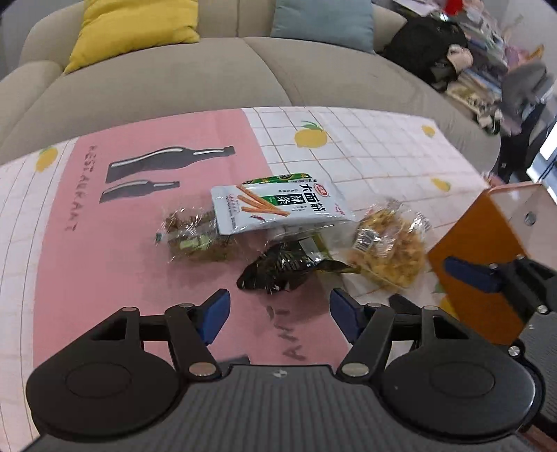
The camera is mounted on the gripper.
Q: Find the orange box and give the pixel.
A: <478, 234>
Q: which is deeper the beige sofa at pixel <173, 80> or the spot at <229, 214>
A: the beige sofa at pixel <173, 80>
